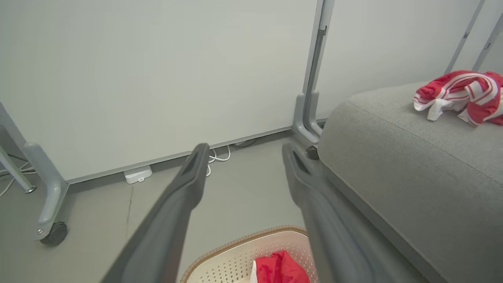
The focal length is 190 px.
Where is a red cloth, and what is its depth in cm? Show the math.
Location: (278, 269)
Edge pixels: (256, 266), (301, 266)
Apparent span = 301 - 256 = 45 px
Real span ~ 9.2 cm
Depth = focal length * real span / apparent span = 190 * 9.2 / 45 = 38.8 cm
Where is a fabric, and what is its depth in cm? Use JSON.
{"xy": [465, 90], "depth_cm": 37.4}
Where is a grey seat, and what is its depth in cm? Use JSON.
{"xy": [416, 166], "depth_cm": 38.1}
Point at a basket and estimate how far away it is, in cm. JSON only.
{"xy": [222, 266], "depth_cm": 39.7}
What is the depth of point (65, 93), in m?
0.500
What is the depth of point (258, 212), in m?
0.623
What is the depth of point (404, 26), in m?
0.866
